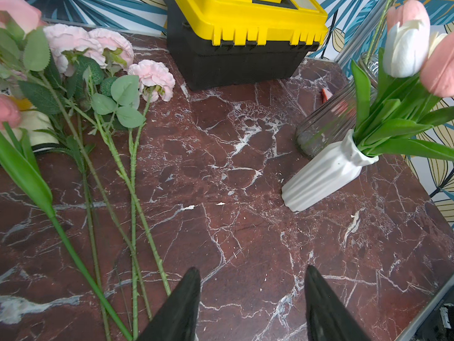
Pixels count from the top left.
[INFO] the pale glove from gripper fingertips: 359 millimetres
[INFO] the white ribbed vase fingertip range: 249 millimetres
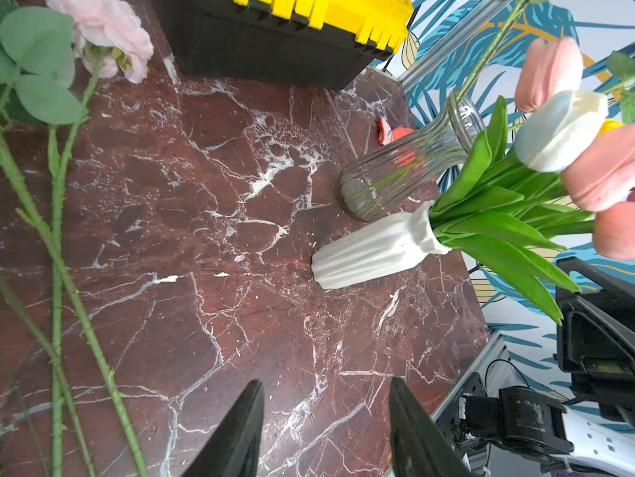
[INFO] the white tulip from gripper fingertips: 168 millimetres
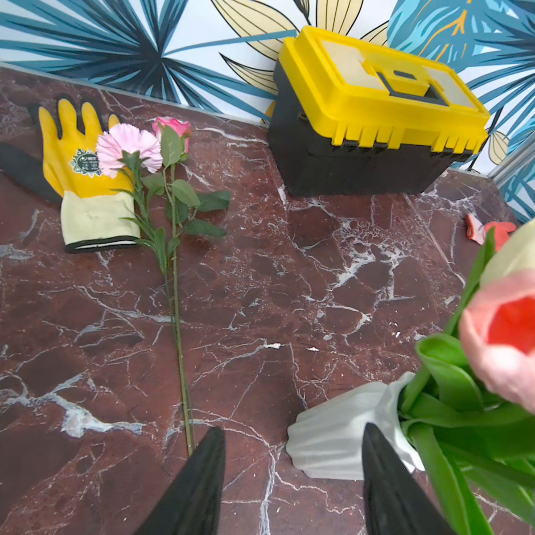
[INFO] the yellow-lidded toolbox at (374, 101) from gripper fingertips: 402 millimetres
